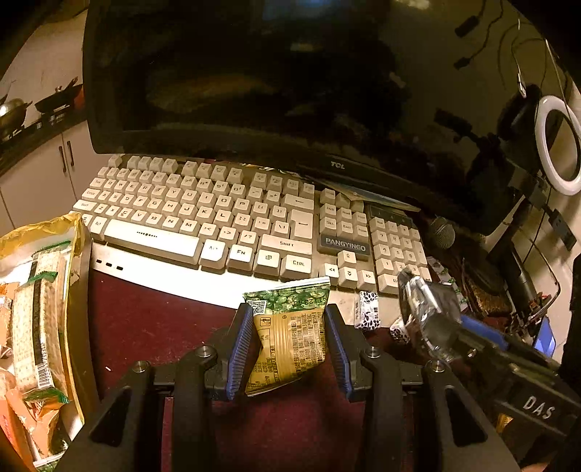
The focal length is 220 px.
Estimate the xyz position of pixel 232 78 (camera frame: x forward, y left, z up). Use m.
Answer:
(0.176, 0.057, 0.180)

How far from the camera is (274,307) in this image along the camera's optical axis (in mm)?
123

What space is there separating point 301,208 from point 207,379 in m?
0.192

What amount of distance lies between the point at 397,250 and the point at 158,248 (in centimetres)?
24.1

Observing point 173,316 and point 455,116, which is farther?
point 455,116

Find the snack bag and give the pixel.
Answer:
(37, 326)

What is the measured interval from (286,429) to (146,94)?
0.353 m

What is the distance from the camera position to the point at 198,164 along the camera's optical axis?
9.81 inches

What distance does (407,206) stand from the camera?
29.6cm

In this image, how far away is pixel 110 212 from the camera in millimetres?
177

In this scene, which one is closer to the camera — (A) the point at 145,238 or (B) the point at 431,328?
(B) the point at 431,328

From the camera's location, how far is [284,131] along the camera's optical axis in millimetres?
225

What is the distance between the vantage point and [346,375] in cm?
6.9

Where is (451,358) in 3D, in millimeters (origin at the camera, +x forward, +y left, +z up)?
(94, -98, -64)

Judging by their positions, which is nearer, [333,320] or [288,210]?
[333,320]

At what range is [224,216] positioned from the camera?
205 mm

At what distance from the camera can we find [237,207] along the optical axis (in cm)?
21.3

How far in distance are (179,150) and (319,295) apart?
0.799ft

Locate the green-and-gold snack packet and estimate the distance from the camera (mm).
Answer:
[291, 334], 114 mm
